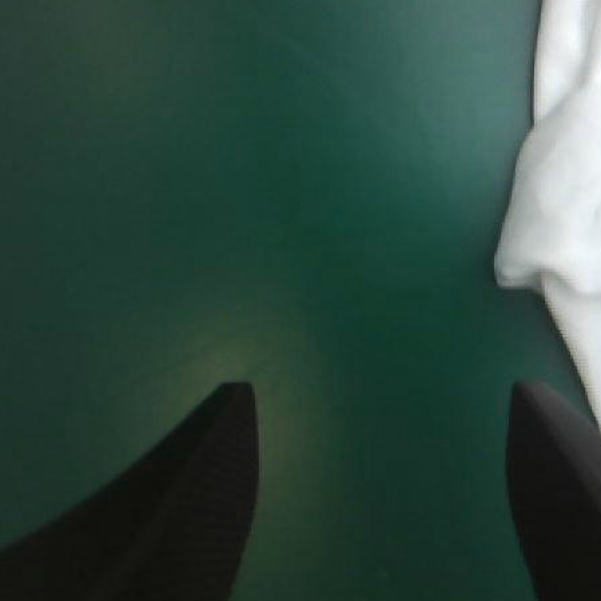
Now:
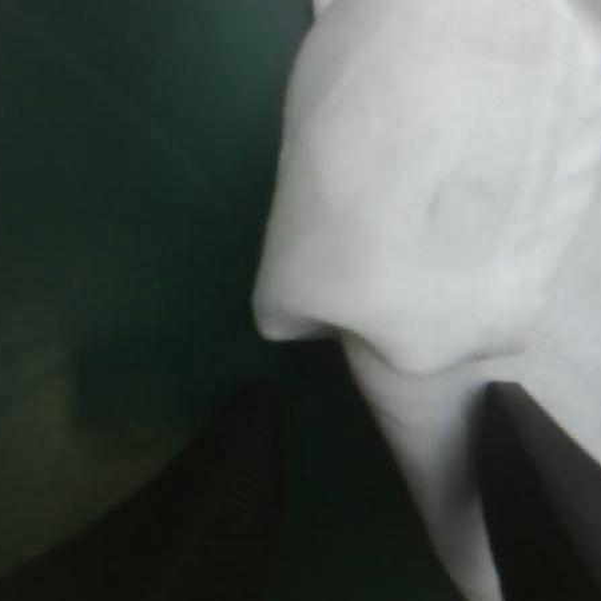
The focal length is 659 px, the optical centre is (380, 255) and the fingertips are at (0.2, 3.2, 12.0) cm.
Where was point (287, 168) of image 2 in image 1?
[518, 196]
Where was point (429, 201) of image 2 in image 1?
[594, 211]
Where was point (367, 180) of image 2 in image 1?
[563, 201]
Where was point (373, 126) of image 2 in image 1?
[566, 175]
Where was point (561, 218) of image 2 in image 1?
out of view
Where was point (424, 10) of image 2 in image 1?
[596, 122]
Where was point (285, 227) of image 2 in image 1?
[518, 222]
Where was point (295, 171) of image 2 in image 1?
[524, 197]
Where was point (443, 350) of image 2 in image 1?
[599, 283]
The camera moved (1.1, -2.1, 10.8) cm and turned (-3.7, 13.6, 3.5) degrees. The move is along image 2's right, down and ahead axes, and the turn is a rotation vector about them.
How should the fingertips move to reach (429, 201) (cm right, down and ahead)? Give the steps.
Same point in image 1: (594, 211)
Lens distortion: small
With the camera's turn undone = (594, 211) rotated by (3.7, -13.6, -3.5) degrees = (427, 163)
Disparity in y = 163 - 201 = -38 px
Pixels from centre = 163 - 255 = -92 px
Depth = (focal length * move down - pixels from centre * move ahead) / disparity = (659 * (-2.1) - (-92) * 10.8) / (-38) = (-1383.9 - (-993.6)) / (-38) = -390.3 / (-38) = 10.3 cm
Right of the camera = (x - centre x) * depth / focal length = (429 - 380) * 10.3 / 659 = 0.8 cm
Down from the camera = (y - centre y) * depth / focal length = (201 - 255) * 10.3 / 659 = -0.8 cm
Offset = (right, down, depth) - fingertips = (0.8, -0.8, 10.3) - (0.2, 3.2, 12.0) = (0.6, -4.0, -1.7) cm
Would closing now pinch that exact spot? no
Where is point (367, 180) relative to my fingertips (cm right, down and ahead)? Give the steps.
Same point in image 1: (563, 201)
Lens distortion: small, but there's too little parallax to triangulate reliably
Estimated depth ≈ 10.3 cm
Right of the camera = (x - centre x) * depth / focal length = (367 - 380) * 10.3 / 659 = -0.2 cm
Down from the camera = (y - centre y) * depth / focal length = (180 - 255) * 10.3 / 659 = -1.2 cm
Offset = (right, down, depth) - fingertips = (-0.2, -1.2, 10.3) - (0.2, 3.2, 12.0) = (-0.4, -4.4, -1.7) cm
Would closing now pinch that exact spot? no
